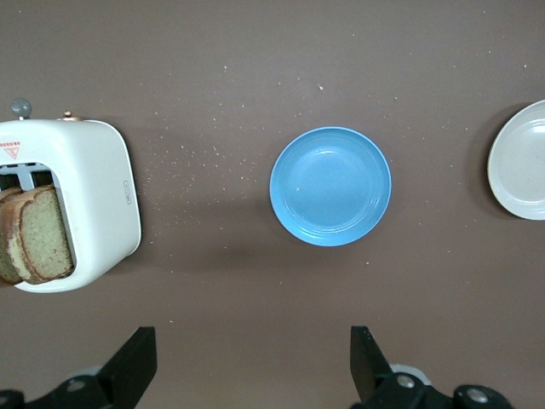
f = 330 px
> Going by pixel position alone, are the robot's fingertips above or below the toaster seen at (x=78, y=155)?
below
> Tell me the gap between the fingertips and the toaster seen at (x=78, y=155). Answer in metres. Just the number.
0.364
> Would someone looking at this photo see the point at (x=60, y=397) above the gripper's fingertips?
no
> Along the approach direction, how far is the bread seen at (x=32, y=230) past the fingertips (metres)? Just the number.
0.202
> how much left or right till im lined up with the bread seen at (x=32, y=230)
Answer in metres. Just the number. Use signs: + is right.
-0.261
